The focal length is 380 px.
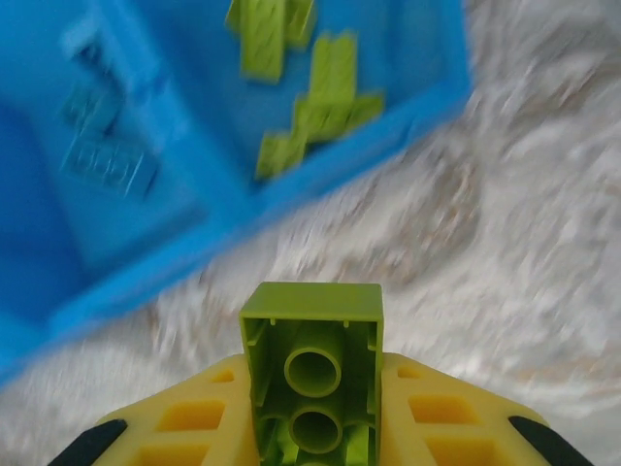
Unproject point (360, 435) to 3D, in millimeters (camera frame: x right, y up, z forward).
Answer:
(12, -49, 91)

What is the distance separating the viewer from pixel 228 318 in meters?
0.270

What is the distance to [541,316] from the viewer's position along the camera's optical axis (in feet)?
0.776

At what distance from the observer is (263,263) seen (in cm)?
27.4

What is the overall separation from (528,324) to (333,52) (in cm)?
22.8

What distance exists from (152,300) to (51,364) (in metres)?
0.094

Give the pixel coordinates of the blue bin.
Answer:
(194, 224)

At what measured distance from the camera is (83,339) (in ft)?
0.939

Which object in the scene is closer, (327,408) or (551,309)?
(327,408)

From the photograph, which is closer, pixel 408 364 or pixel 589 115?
pixel 408 364

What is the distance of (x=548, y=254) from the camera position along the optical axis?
243 millimetres

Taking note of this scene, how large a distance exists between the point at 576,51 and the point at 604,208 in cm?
11.4

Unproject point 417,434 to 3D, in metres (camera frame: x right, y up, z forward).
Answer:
(0.016, -0.031, 0.058)

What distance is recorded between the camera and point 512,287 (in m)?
0.243

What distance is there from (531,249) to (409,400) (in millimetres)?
216

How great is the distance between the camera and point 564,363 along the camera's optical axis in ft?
0.754

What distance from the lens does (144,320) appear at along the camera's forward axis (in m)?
0.281

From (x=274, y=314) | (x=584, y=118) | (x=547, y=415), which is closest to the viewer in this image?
(x=274, y=314)
